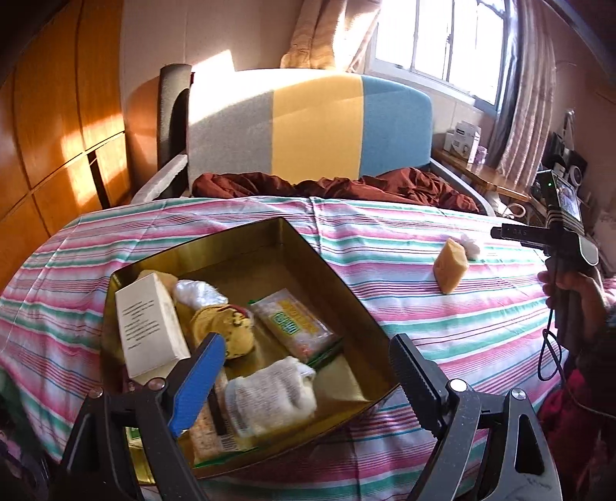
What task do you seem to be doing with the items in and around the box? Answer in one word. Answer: Sorting
depth from camera for the yellow plush toy at column 225, row 326 Answer: roughly 7.9 inches
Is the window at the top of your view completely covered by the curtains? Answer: No, the window is letting in bright daylight.
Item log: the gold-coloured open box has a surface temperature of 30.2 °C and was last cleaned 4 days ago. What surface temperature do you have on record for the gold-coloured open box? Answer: The recorded surface temperature of the gold-coloured open box is 30.2 °C.
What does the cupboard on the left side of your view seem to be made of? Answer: The cupboard seems to be made of wood.
